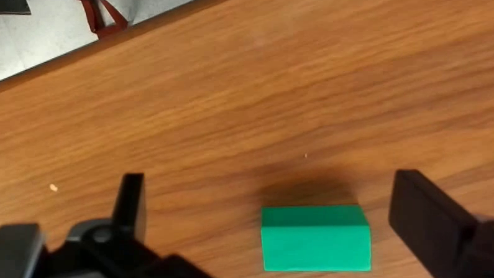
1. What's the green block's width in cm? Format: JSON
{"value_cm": 3.8}
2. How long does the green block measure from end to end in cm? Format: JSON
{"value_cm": 6.1}
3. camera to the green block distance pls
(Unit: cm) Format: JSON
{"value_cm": 26.3}
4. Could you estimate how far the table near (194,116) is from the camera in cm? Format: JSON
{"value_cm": 28.1}
